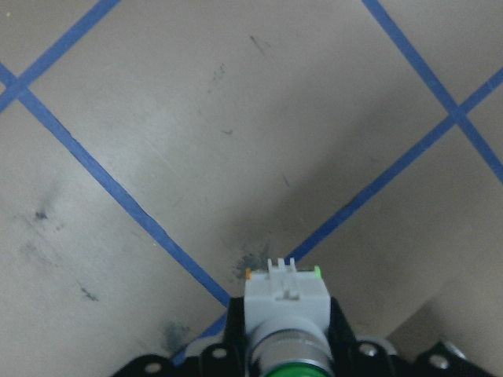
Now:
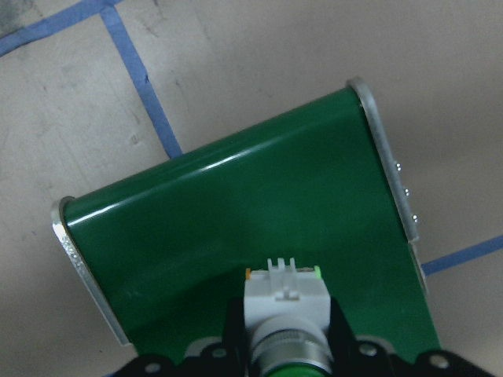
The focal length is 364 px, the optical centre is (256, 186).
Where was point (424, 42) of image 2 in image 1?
[460, 254]
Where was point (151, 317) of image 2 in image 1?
out of view
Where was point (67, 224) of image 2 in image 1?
out of view
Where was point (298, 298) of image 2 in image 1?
moved
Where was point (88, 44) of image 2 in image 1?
hidden
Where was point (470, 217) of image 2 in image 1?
out of view
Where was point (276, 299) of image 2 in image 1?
moved
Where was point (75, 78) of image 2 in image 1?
hidden
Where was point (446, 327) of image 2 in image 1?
out of view
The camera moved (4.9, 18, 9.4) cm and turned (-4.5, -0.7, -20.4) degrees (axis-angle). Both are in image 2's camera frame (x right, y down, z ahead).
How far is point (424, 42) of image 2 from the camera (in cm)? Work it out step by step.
In image 1: (460, 254)
Lens distortion: small
With the camera's turn undone = (460, 254) rotated by (4.5, 0.7, 20.4) degrees = (431, 292)
Parallax in y = 292 − 42 = 250 px
Pixels from centre = 292 − 186 = 106 px
Depth = (focal length × move down − pixels from centre × move ahead) / parallax = (364 × 18 − 106 × 9.4) / 250 = (6552 − 996.4) / 250 = 5555.6 / 250 = 22.2 cm
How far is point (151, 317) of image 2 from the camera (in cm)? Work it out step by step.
In image 1: out of view, so can't triangulate
Estimated depth ≈ 18.6 cm
